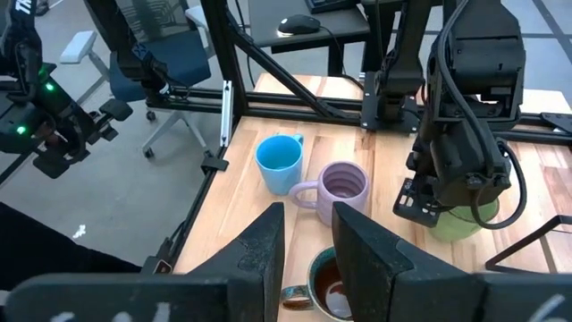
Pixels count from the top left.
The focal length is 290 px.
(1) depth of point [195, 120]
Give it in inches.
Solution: 78.2 inches from the camera.
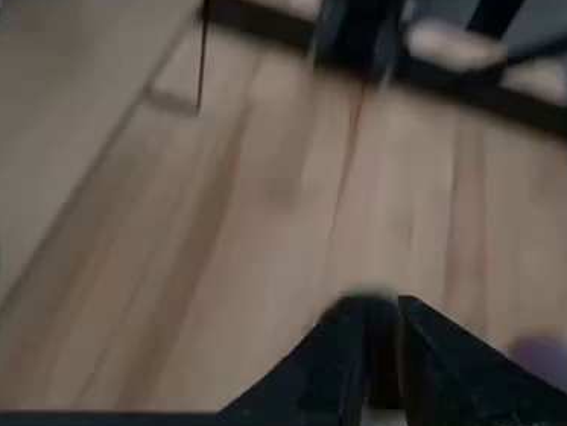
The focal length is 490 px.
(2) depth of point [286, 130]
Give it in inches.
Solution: 24.1 inches from the camera.
